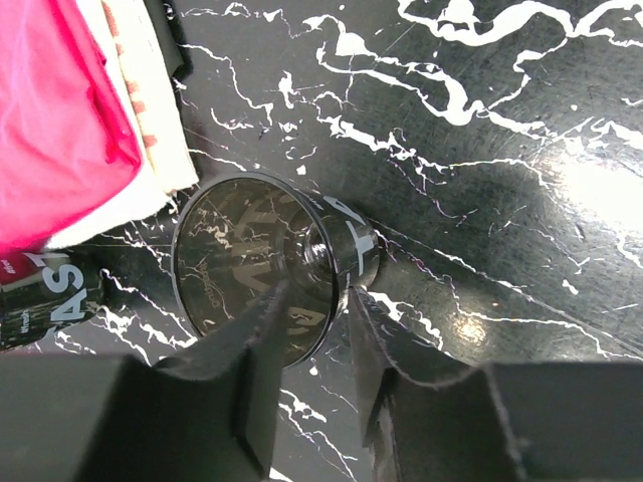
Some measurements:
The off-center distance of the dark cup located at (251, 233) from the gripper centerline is 1.5 inches left.
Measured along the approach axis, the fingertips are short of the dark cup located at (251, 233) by 2.5 inches.
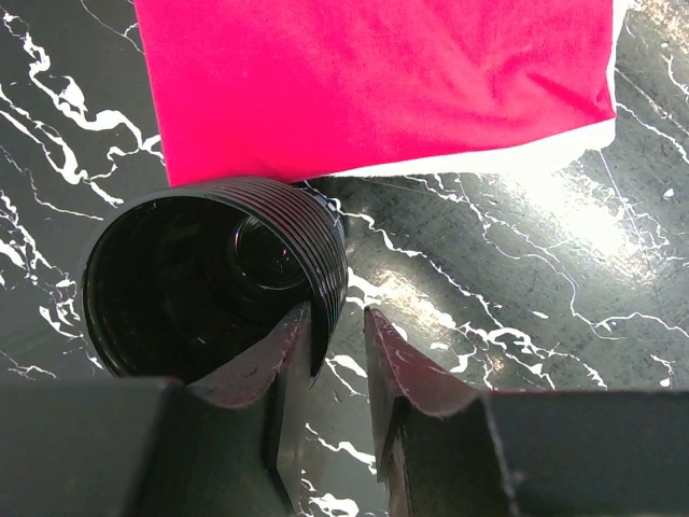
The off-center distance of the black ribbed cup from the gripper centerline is 2.9 inches left.
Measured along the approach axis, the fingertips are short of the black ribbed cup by 2.2 inches.
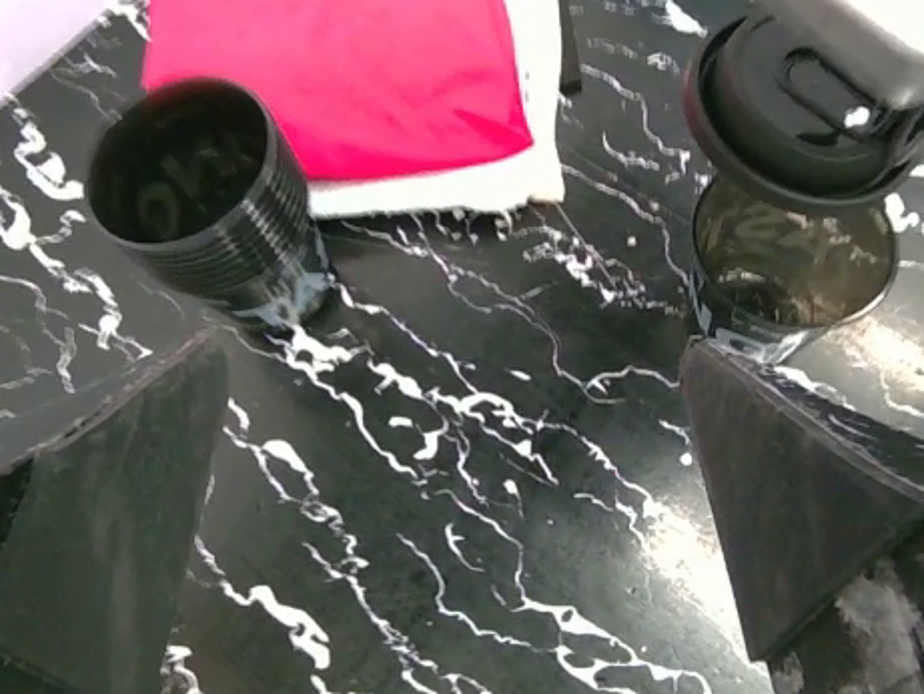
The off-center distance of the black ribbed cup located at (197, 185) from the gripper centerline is 5.5 inches left.
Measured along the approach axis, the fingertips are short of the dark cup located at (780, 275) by 5.0 inches.
